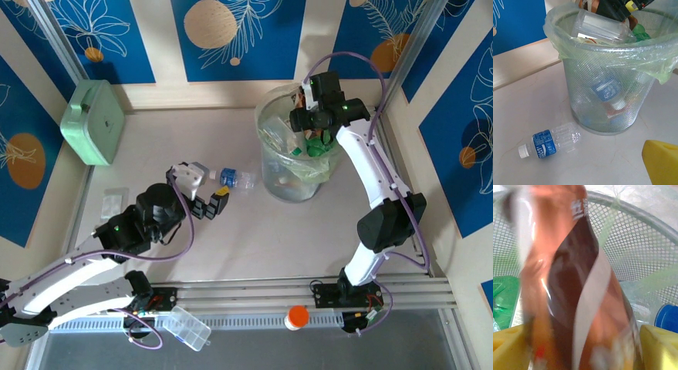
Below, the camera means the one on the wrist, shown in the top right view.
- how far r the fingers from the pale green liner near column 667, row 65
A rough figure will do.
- 27 cm
